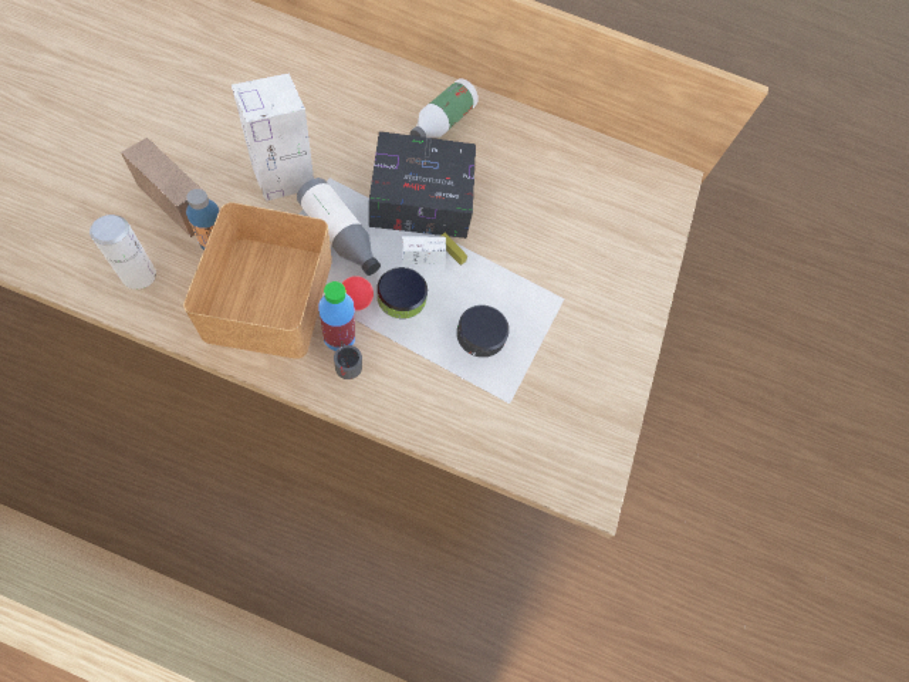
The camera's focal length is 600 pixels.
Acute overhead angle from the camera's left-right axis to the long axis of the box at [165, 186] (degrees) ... 43
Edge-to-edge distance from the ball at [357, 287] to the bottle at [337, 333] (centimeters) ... 1.7
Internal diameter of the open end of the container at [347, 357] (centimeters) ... 3.4
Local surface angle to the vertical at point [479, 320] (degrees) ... 90
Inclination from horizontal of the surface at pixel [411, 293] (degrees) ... 0
